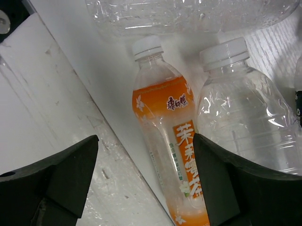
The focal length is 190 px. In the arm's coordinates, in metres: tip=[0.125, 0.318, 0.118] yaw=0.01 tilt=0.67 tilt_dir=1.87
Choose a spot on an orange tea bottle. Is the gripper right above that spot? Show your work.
Orange tea bottle: at (162, 122)
Where the gripper would land: (153, 127)
Gap right in the image ≈ 0.010 m
Gap up in the image ≈ 0.005 m
Image right, in the arm's axes = (cos(yaw), sin(yaw)) = (cos(0.01), sin(0.01)) = (1.000, 0.010)
Image up, in the arm's axes = (-sin(yaw), cos(yaw)) = (-0.010, 1.000)
Move = gap right × image right + gap up × image up = 0.010 × (1.000, 0.010) + 0.005 × (-0.010, 1.000) = (0.010, 0.005) m
New position = tip + move = (0.125, 0.318) + (0.010, 0.005) = (0.135, 0.323) m
Distance to move = √(0.010² + 0.005²) = 0.011 m
Lined up (within 0.02 m)? 0.011 < 0.02, so yes
